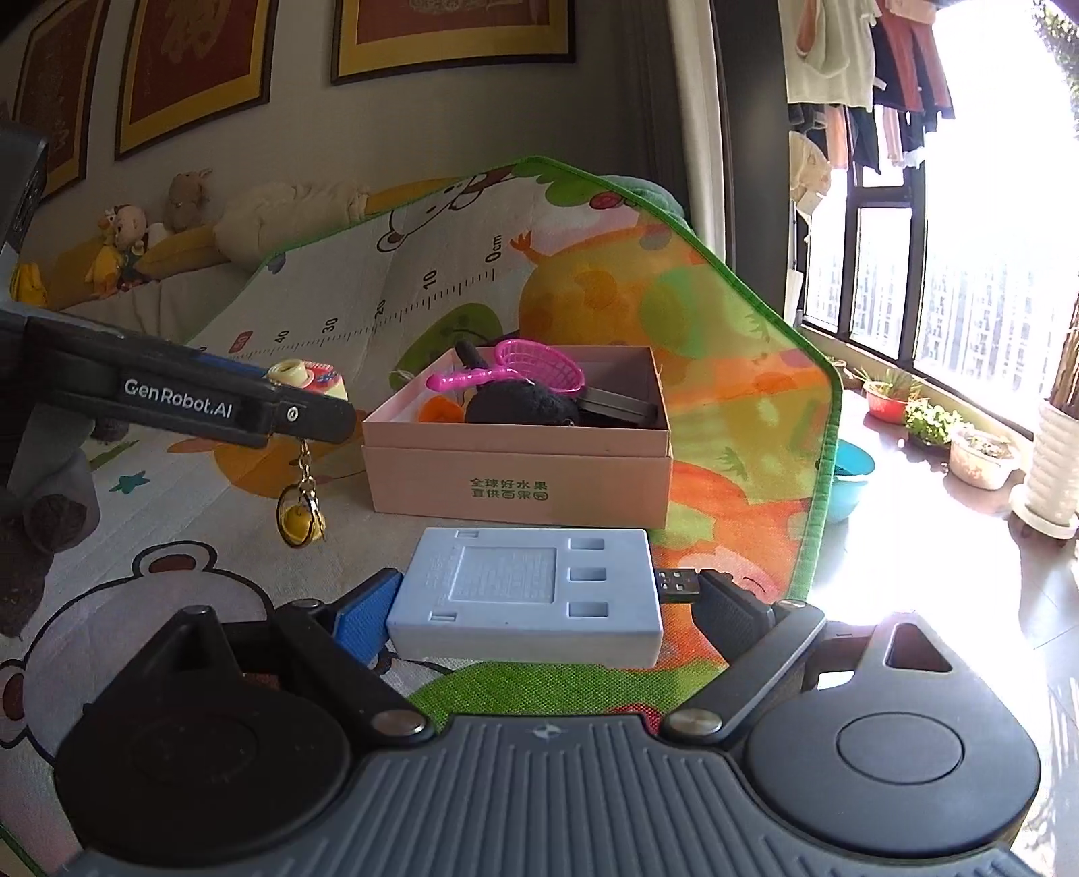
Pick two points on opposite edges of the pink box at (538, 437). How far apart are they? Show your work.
True size ≈ 19.4 cm
Edge pixels: (364, 437), (669, 437)
Apparent size = 669 - 364 = 305 px
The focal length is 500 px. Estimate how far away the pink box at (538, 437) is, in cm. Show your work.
Distance = focal length · true size / apparent size = 500 · 19.4 / 305 = 31.8 cm
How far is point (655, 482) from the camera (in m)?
0.299
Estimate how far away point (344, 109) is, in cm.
110.5
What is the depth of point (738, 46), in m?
0.800
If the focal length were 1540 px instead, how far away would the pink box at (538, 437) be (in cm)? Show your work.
Distance = focal length · true size / apparent size = 1540 · 19.4 / 305 = 98.0 cm
